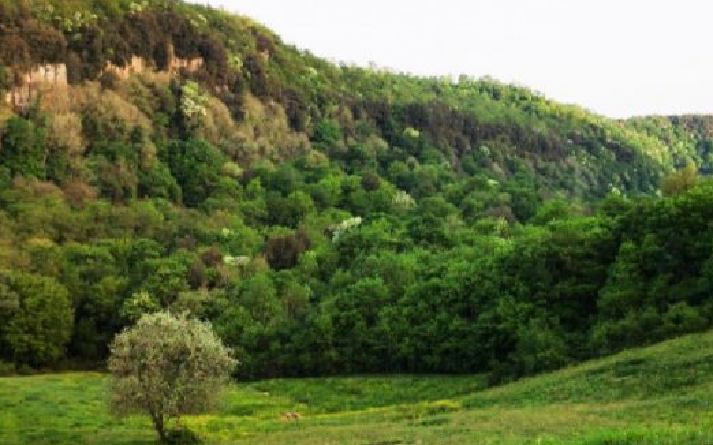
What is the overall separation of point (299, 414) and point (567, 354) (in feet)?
84.2

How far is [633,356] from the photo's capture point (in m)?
52.8

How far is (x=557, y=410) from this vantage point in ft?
132

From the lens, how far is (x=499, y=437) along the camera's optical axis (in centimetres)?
3150

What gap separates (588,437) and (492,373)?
55447mm

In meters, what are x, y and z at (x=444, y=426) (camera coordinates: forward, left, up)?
(41.96, -4.90, -10.84)

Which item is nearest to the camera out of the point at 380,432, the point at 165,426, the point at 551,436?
the point at 551,436

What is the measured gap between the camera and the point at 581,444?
908 inches

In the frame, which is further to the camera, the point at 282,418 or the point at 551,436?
the point at 282,418

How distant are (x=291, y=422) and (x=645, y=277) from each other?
37.6 m

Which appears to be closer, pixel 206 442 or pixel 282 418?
pixel 206 442

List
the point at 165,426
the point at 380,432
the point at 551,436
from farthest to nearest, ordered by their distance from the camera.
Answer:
the point at 165,426, the point at 380,432, the point at 551,436

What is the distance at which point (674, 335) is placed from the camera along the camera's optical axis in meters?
62.5

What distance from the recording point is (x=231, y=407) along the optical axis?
76164 millimetres

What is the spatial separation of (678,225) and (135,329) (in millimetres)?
50934

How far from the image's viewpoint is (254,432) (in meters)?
58.5

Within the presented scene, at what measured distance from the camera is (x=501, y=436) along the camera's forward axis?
31.9 meters

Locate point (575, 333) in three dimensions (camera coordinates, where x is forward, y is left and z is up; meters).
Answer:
(77.36, -22.53, -11.26)

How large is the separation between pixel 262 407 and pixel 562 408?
4163 cm

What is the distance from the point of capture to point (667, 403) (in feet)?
112

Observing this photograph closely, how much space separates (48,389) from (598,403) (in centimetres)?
6038

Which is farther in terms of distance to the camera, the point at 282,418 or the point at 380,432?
the point at 282,418

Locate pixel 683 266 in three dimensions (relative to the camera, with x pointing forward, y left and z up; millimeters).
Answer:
(72027, -31873, -4334)
